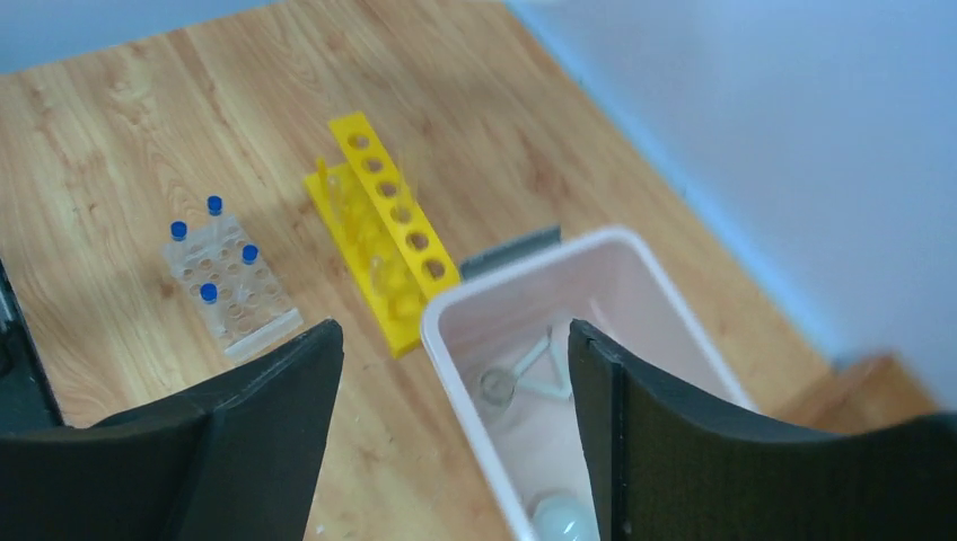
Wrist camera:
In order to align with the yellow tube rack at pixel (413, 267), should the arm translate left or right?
left

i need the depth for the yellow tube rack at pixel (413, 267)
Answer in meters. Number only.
0.442

